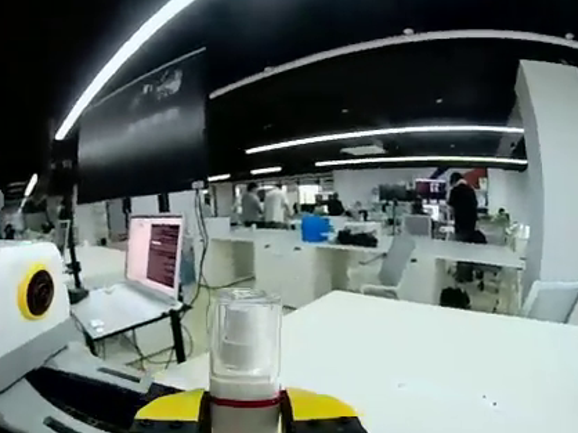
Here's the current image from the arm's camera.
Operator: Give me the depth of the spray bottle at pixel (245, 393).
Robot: It's about 9.3 centimetres away.
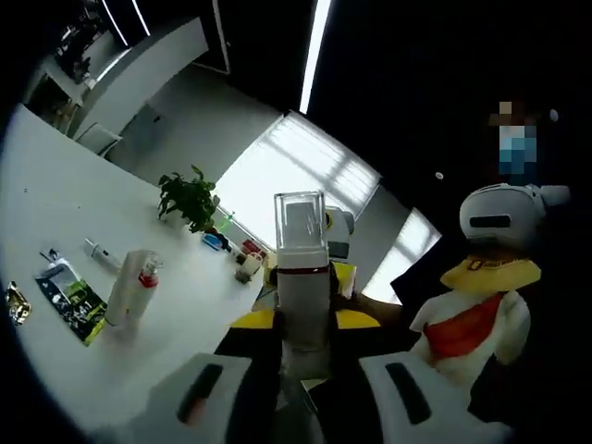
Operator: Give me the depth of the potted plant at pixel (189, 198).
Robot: It's about 84.1 centimetres away.
